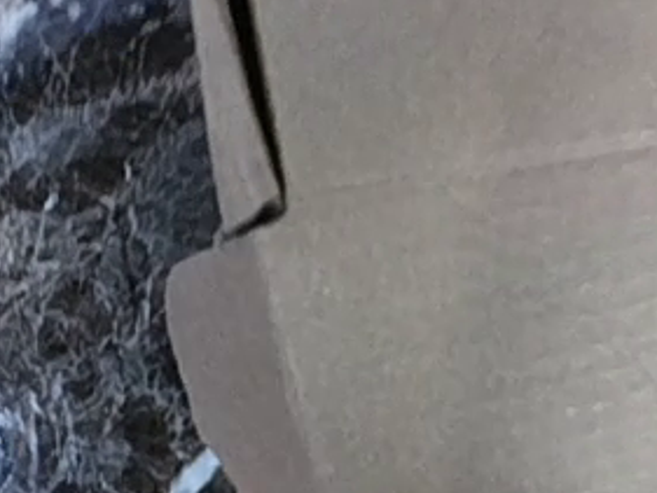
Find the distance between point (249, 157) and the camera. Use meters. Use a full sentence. The distance between the lens and point (249, 157) is 0.102 meters.
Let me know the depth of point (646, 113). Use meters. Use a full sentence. From the viewpoint of this photo, point (646, 113) is 0.105 meters away.
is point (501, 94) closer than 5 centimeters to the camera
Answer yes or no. No.
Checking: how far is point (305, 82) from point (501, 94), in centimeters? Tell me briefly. Straight-line distance, point (305, 82) to point (501, 94): 2.6 centimeters.
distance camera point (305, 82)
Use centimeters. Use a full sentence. Point (305, 82) is at a depth of 10.1 centimeters.
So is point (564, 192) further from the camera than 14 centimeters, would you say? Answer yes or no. No.
